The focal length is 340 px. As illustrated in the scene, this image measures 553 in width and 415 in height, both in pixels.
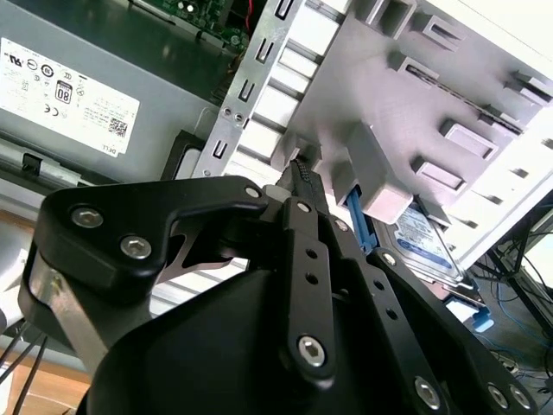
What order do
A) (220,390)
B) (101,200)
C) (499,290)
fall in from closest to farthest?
(220,390) < (101,200) < (499,290)

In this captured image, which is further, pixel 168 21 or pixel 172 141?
pixel 168 21

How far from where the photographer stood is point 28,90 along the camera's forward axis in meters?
0.196

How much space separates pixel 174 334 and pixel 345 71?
31.6 centimetres

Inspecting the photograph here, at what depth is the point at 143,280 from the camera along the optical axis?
0.070 metres

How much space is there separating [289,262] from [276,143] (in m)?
0.298

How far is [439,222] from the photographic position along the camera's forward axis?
367 mm

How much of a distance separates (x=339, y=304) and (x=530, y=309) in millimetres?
1255

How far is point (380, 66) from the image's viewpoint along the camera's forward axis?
1.058 ft

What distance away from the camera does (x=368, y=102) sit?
341mm

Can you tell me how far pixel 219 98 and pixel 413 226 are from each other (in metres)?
0.226

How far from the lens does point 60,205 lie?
74 mm

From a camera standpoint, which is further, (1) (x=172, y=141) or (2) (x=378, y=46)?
(2) (x=378, y=46)

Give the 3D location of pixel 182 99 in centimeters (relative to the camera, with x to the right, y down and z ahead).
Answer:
(-5.3, -6.1, 19.6)

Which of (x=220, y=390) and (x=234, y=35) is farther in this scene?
(x=234, y=35)

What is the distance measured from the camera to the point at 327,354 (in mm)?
64

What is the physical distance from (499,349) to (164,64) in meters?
2.114

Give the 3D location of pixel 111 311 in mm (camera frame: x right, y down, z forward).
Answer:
(-34, 22, 70)

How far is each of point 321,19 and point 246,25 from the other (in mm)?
166

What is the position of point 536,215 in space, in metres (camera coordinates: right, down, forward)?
(0.864, 0.034, 1.121)

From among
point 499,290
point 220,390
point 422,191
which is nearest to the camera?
point 220,390

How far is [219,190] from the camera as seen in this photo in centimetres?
10.6

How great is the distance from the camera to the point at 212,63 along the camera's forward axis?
26.5 centimetres
